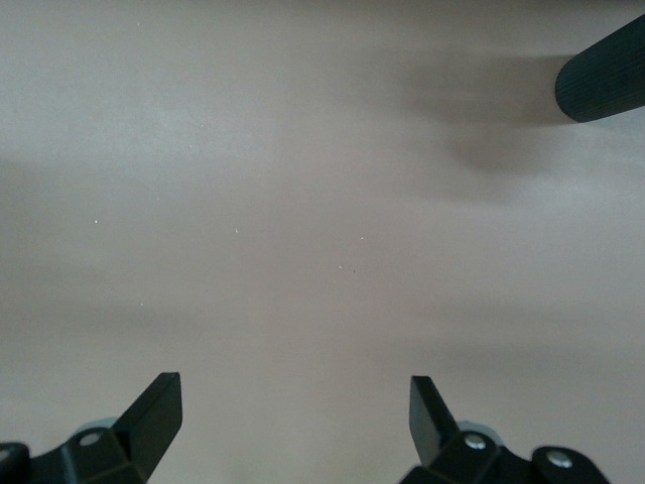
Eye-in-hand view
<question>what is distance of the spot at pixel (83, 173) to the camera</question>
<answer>About 0.594m.</answer>
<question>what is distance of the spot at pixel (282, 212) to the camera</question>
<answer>About 0.590m.</answer>
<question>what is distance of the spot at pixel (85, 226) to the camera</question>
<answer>About 0.604m.</answer>
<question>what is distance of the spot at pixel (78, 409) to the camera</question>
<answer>About 0.644m.</answer>
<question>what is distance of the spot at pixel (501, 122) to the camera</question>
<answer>About 0.563m.</answer>
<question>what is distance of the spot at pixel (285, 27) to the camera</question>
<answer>About 0.558m.</answer>
